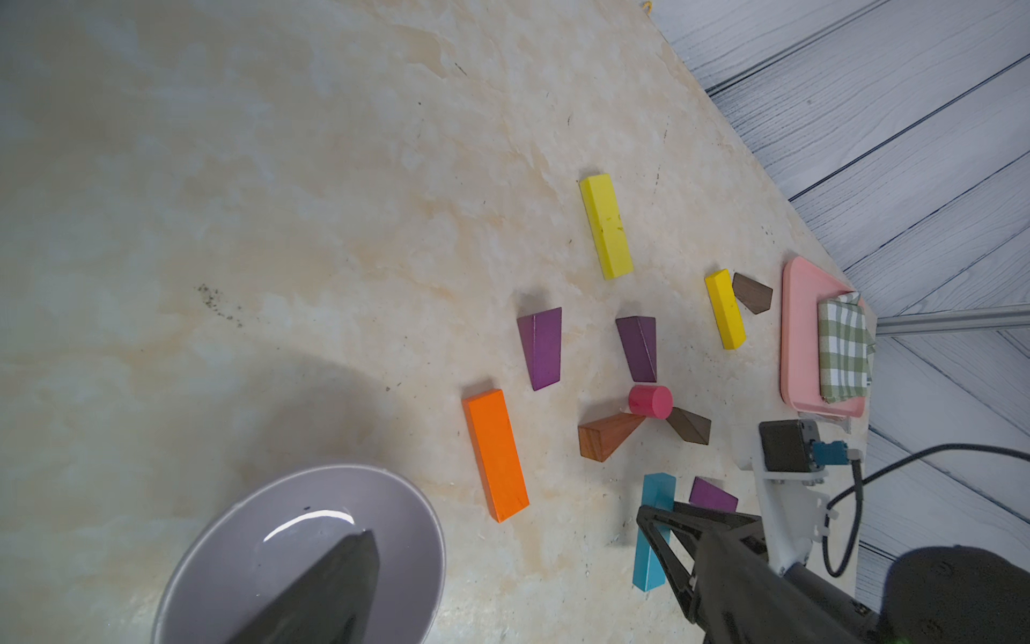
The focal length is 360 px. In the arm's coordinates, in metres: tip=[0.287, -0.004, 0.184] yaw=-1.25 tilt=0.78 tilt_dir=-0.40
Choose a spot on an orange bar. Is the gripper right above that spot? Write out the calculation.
Orange bar: at (491, 434)
Spot straight below the gripper: (386, 442)
Gap right in the image ≈ 0.071 m
Gap up in the image ≈ -0.001 m
Image right, in the arm's axes = (cos(yaw), sin(yaw)) = (cos(-1.25), sin(-1.25)) = (0.315, -0.949)
Image up, in the arm's axes = (-sin(yaw), cos(yaw)) = (0.949, 0.315)
Move = gap right × image right + gap up × image up = 0.071 × (0.315, -0.949) + (-0.001) × (0.949, 0.315) = (0.021, -0.068) m
Target = tip + move = (0.287, -0.004) + (0.021, -0.068) = (0.308, -0.072) m
Length of the move = √(0.021² + (-0.068)²) = 0.071 m
Lined up (within 0.02 m)? 0.071 ≥ 0.02, so no
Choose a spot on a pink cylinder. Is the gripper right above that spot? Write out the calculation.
Pink cylinder: at (649, 396)
Spot straight below the gripper: (386, 442)
Gap right in the image ≈ 0.230 m
Gap up in the image ≈ 0.022 m
Image right, in the arm's axes = (cos(yaw), sin(yaw)) = (cos(-1.25), sin(-1.25)) = (0.315, -0.949)
Image up, in the arm's axes = (-sin(yaw), cos(yaw)) = (0.949, 0.315)
Move = gap right × image right + gap up × image up = 0.230 × (0.315, -0.949) + 0.022 × (0.949, 0.315) = (0.093, -0.211) m
Target = tip + move = (0.287, -0.004) + (0.093, -0.211) = (0.380, -0.215) m
Length of the move = √(0.093² + (-0.211)²) = 0.231 m
Lined up (within 0.02 m)? 0.231 ≥ 0.02, so no
